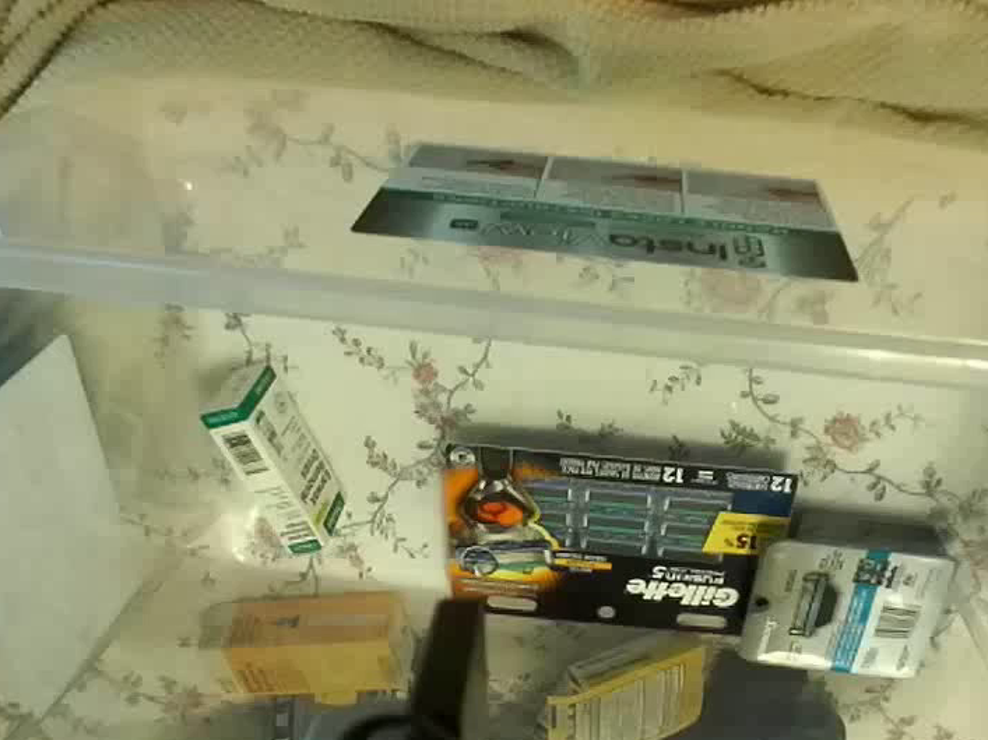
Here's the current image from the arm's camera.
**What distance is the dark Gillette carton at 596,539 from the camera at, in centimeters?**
59.4 cm

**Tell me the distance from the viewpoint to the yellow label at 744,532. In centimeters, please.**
58.4 cm

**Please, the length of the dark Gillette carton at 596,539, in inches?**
7.1 in

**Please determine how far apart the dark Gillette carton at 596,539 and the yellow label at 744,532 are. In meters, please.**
0.085 m

